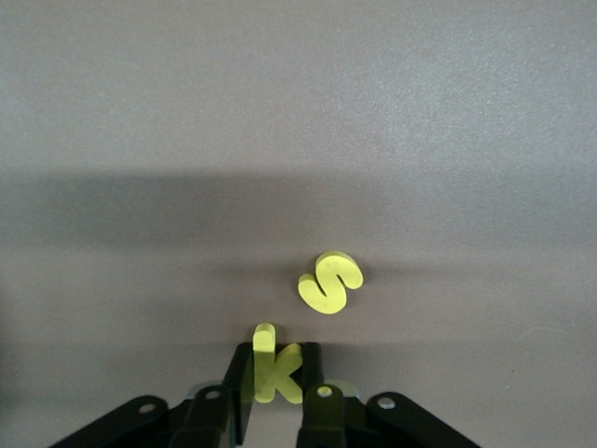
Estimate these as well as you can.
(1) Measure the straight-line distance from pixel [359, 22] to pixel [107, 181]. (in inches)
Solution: 4.4 inches.
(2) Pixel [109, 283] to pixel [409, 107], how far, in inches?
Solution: 5.4 inches.
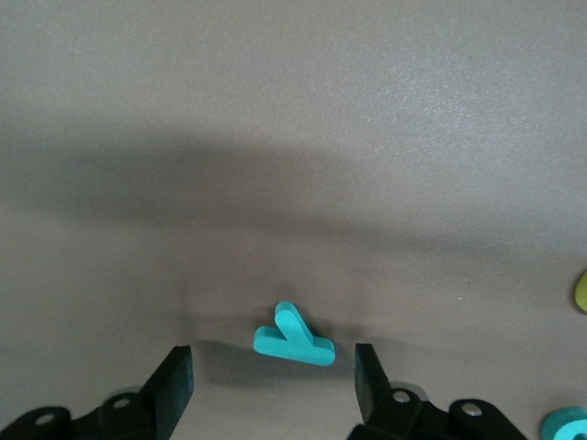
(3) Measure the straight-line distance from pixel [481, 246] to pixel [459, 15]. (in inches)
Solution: 3.5 inches.
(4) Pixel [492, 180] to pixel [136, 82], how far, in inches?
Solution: 5.5 inches.
